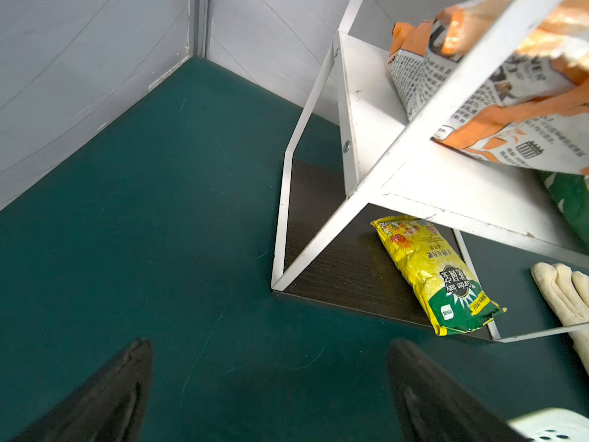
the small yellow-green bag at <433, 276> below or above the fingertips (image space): above
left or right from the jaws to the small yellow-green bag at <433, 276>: right
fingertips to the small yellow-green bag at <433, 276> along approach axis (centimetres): 15.9
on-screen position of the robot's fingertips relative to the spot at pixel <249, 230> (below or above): below
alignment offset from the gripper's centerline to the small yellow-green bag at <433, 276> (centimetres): 18.6 right; 9.7 down
